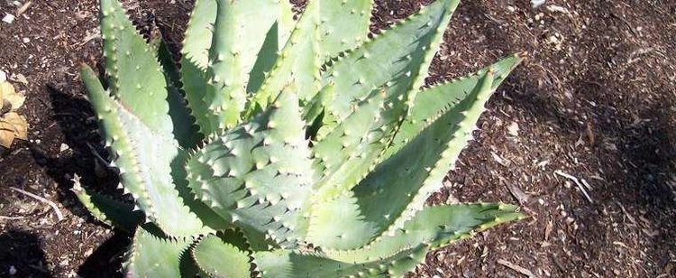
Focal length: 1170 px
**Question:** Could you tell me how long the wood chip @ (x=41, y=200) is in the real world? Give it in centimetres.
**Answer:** About 7.3 centimetres.

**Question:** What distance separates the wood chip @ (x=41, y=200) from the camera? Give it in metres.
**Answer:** About 1.453 metres.

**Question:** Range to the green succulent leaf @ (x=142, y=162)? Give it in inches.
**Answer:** About 45.7 inches.

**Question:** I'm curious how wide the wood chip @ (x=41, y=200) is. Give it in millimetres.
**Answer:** About 5 millimetres.

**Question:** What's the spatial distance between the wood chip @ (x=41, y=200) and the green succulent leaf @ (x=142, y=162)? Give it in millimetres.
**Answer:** About 345 millimetres.

